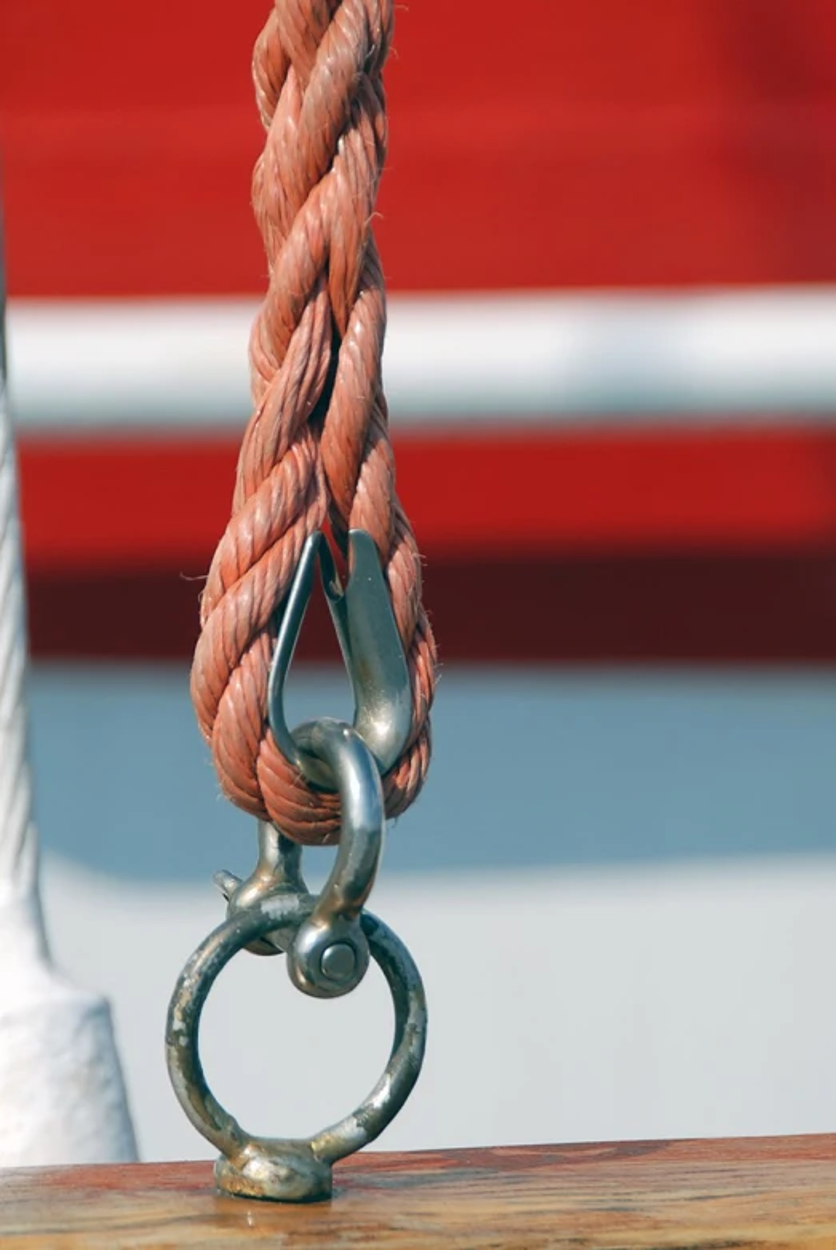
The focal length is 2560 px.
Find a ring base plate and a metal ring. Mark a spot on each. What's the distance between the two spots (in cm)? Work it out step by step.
Ring base plate: pixel (275, 1174), depth ≈ 68.8 cm
Metal ring: pixel (333, 1142), depth ≈ 69.1 cm
Difference in the image plane ≈ 1.7 cm
Depth difference = 69.1 − 68.8 = 0.3 cm
Total distance = √(difference in the image plane² + depth difference²) = √(1.7² + 0.3²) = 1.7 cm
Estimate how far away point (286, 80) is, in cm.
70.6
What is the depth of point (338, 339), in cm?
70.4
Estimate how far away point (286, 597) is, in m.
0.685
